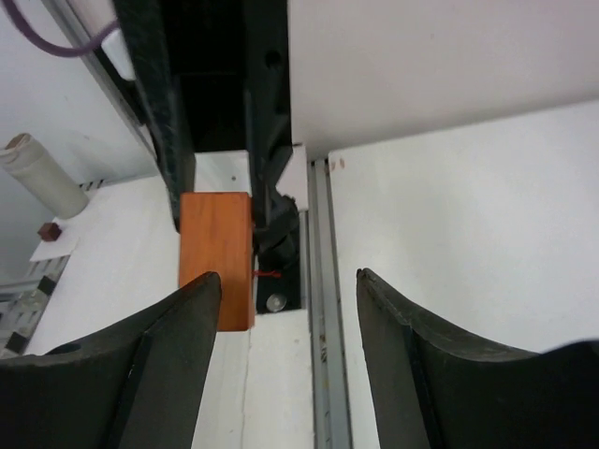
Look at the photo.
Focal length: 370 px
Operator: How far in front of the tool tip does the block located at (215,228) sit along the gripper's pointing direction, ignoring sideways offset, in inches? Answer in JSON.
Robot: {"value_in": 0.9}
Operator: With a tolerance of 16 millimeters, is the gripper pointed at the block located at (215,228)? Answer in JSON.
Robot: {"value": false}
